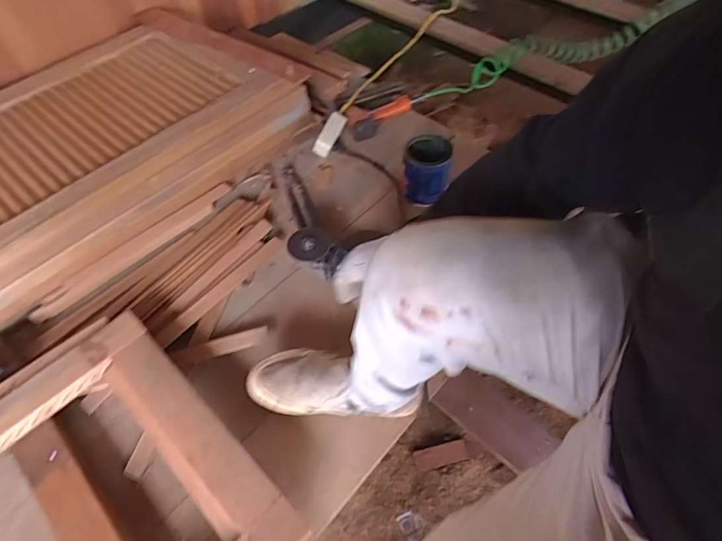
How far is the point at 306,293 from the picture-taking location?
938mm

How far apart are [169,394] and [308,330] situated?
0.291 m

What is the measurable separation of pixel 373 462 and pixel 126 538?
1.256 feet

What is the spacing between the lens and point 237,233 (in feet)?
3.338

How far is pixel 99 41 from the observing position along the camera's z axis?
1.229 m

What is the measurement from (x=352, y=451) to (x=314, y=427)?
89 mm

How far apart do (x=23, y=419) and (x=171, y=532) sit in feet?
0.994

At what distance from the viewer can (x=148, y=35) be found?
119.2cm

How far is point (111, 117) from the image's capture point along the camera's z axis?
1.026 m

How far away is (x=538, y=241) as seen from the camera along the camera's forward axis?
1.298 ft

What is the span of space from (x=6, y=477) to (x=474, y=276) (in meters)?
0.826

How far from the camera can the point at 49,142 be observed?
974mm

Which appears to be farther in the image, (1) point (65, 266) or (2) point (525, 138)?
(1) point (65, 266)

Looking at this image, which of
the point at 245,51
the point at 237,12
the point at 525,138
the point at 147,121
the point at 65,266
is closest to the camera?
the point at 525,138

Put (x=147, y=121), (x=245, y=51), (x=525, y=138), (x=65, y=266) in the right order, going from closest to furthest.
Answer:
(x=525, y=138), (x=65, y=266), (x=147, y=121), (x=245, y=51)

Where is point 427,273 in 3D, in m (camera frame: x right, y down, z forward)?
(0.055, 0.002, 0.371)

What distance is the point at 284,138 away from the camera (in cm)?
116.9

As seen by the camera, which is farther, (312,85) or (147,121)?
(312,85)

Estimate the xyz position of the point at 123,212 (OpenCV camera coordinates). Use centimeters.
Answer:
(-48.5, -11.8, 93.1)

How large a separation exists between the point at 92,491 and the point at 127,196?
0.541m

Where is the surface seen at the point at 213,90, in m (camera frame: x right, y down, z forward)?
(-0.355, -0.435, 1.096)

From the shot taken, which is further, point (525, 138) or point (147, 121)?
point (147, 121)

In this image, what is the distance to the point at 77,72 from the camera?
3.750 ft
